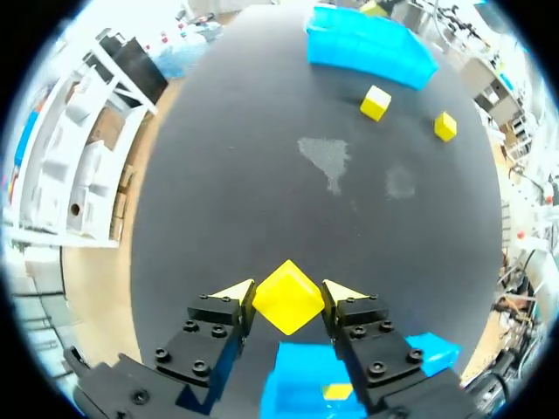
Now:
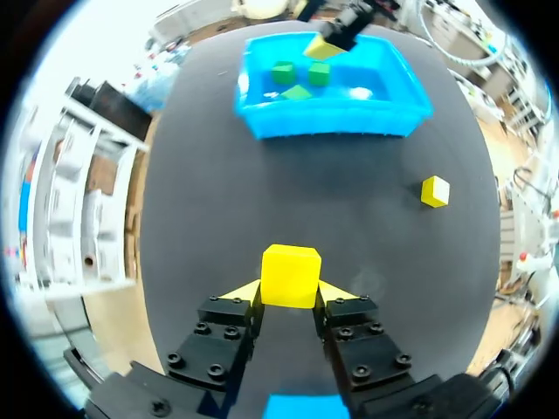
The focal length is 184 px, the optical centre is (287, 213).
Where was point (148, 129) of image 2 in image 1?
[163, 94]
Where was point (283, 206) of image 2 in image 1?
[327, 103]
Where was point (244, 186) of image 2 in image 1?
[292, 86]
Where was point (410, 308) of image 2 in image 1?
[440, 222]
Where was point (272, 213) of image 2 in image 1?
[317, 105]
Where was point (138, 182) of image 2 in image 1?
[141, 142]
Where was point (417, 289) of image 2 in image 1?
[443, 203]
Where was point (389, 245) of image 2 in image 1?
[416, 153]
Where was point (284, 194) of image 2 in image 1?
[328, 96]
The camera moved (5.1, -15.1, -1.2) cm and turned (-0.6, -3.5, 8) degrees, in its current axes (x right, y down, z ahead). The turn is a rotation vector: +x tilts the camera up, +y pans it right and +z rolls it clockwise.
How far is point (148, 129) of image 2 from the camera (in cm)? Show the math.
Match in image 1: (163, 94)
Lens distortion: too large to triangulate
Estimated depth ≈ 113.2 cm
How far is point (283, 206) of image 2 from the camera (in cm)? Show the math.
Match in image 1: (327, 103)
Lens distortion: too large to triangulate
Estimated depth ≈ 22.2 cm
